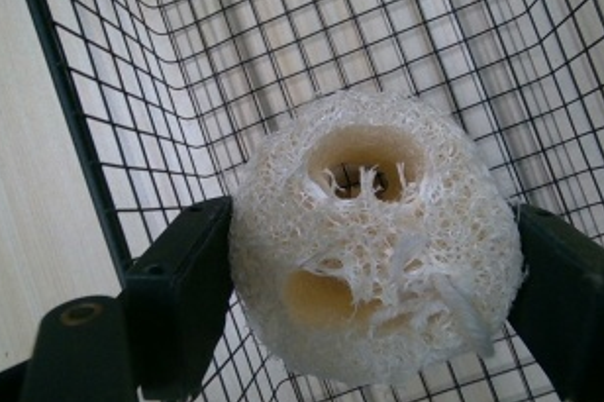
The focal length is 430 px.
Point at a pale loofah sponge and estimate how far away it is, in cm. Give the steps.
Location: (377, 275)
Edges: (232, 238), (518, 238)
Apparent size = 518 - 232 = 286 px
Physical size ≈ 5.6 cm
Depth = focal length * physical size / apparent size = 430 * 5.6 / 286 = 8.4 cm
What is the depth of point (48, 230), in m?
0.192
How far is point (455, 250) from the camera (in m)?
0.079
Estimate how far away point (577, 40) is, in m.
0.168
